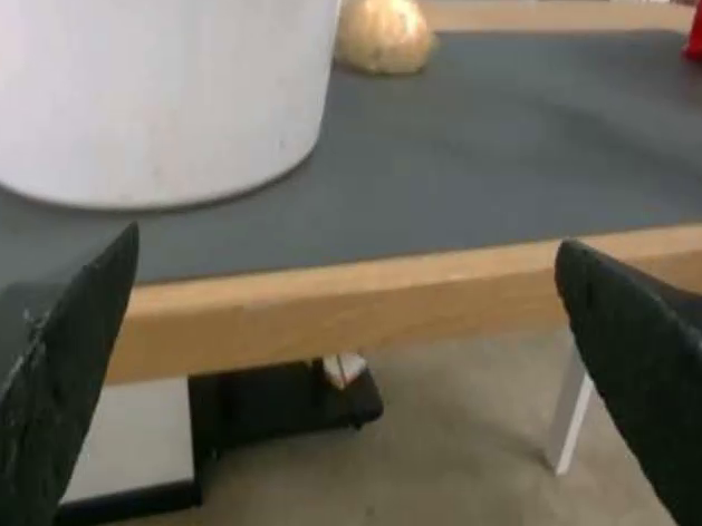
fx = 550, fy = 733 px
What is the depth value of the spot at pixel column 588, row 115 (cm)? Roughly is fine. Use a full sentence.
Relative to the camera, the spot at pixel column 588, row 115 sits at a depth of 43 cm.
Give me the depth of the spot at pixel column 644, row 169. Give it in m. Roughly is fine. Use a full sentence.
The distance between the lens and the spot at pixel column 644, row 169 is 0.34 m.
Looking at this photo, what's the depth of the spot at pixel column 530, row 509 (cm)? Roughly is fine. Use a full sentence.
From the viewpoint of this photo, the spot at pixel column 530, row 509 is 120 cm away.
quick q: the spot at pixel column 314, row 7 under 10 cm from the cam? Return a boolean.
false
